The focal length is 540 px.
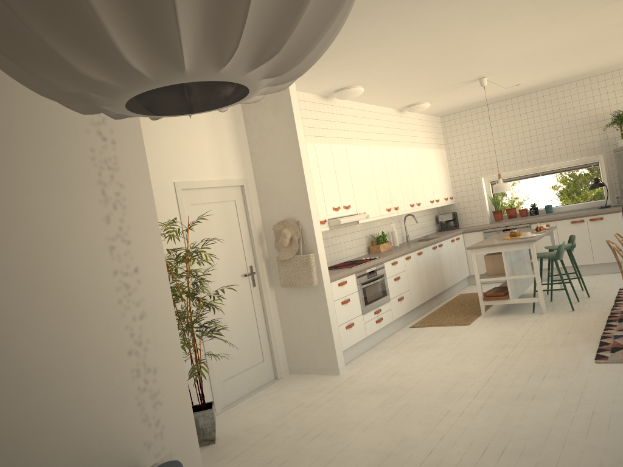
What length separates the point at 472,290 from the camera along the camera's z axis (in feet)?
27.6

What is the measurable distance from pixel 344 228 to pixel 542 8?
335 centimetres

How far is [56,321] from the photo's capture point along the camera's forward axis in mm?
1768

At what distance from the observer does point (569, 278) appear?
6391mm

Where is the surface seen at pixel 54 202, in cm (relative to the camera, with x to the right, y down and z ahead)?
(-87, -9, 182)

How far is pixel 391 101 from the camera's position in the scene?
286 inches

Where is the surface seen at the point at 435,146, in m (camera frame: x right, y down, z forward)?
(2.09, -1.39, 9.06)

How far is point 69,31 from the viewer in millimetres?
518

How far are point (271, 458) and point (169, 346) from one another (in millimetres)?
1809

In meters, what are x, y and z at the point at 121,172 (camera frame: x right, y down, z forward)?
(-0.73, -0.22, 2.06)

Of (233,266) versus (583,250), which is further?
(583,250)

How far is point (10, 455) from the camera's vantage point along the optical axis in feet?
5.23

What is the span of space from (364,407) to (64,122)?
10.4 feet

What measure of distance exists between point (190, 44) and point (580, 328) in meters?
5.65

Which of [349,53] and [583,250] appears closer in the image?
[349,53]

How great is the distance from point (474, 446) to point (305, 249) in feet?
8.27

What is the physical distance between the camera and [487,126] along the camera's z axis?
900cm

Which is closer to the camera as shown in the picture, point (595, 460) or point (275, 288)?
point (595, 460)

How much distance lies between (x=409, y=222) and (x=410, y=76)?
9.78ft

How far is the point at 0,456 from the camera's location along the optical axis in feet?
5.17

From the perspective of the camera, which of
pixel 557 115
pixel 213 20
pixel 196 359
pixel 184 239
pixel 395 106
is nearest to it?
pixel 213 20

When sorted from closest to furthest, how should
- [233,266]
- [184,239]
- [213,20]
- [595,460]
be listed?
[213,20]
[595,460]
[184,239]
[233,266]

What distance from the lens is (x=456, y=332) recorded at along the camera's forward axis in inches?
236
